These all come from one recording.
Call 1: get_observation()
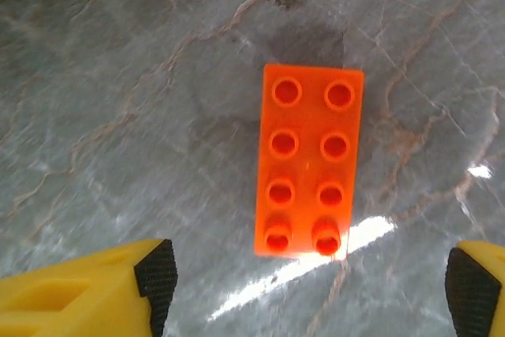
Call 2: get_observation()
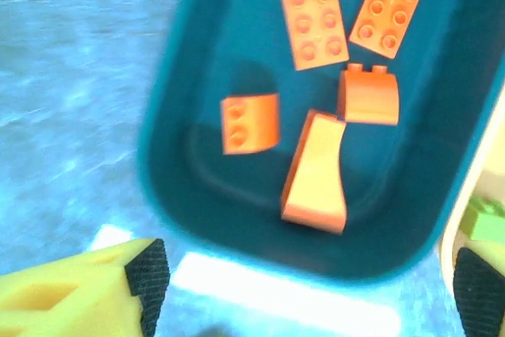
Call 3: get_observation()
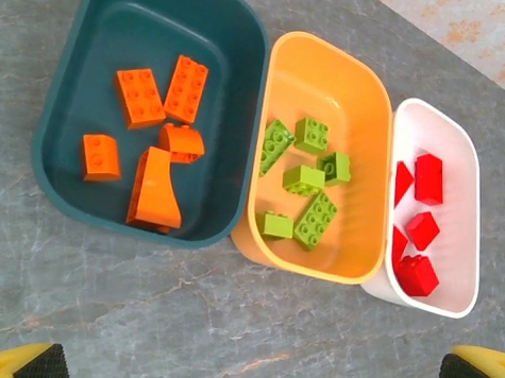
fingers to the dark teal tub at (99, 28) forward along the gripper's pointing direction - 34 centimetres
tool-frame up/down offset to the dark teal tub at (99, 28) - up by 6 centimetres
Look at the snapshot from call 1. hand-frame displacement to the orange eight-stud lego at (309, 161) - left by 0 centimetres; up by 1 centimetre; forward by 4 centimetres
